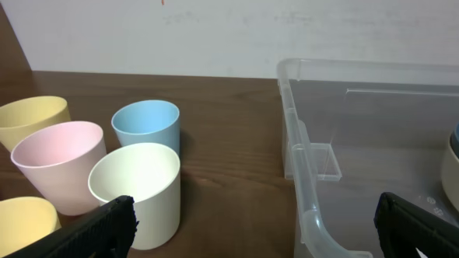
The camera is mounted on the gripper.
1. On a centred gripper, which side is a bumper pad against the yellow bowl near (28, 214) least needed, right or left?
right
2. Imagine arms parked at each side of the frame. Which arm, right or left, would need to stretch more to reach the yellow bowl near (28, 214)?
right
